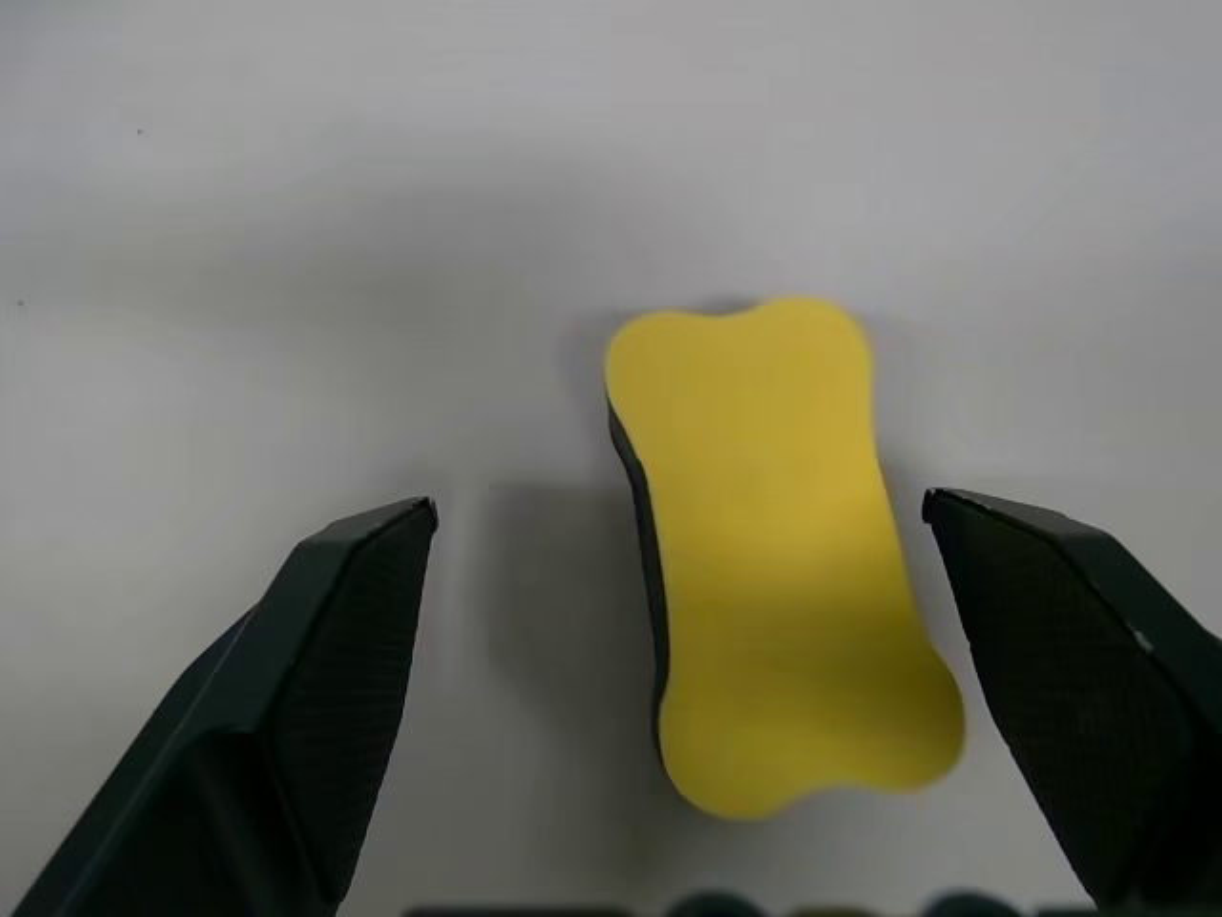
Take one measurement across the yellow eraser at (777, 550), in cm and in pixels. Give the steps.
Actual span ≈ 6.1 cm
Endpoints: (735, 314), (821, 788)
Span in pixels = √((821 - 735)² + (788 - 314)²) = 482 px
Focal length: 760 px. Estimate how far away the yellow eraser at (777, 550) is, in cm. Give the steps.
Distance = focal length · actual span / span in pixels = 760 · 6.1 / 482 = 9.6 cm
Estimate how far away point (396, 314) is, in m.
0.123
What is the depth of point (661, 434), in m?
0.099
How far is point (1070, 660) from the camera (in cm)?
7.2
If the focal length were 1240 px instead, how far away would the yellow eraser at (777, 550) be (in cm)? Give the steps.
Distance = focal length · actual span / span in pixels = 1240 · 6.1 / 482 = 15.7 cm
